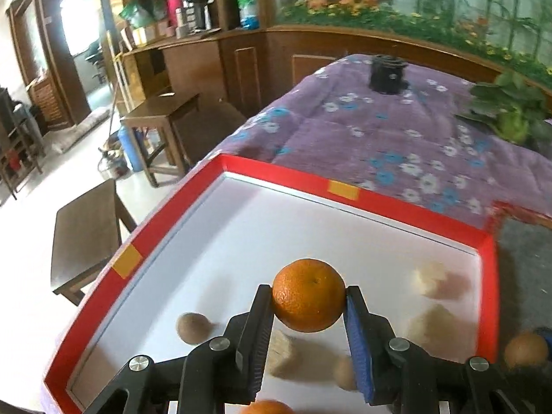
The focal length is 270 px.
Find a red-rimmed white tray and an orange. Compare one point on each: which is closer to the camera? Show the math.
Red-rimmed white tray: pixel (238, 219), depth ≈ 22.5 cm
Orange: pixel (306, 291), depth ≈ 10.7 cm
Depths: 10.7 < 22.5
Closer to the camera: orange
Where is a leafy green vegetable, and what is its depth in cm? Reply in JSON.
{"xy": [512, 106], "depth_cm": 29.3}
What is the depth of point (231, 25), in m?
1.11
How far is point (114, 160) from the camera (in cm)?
140.1
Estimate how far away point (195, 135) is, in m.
1.08
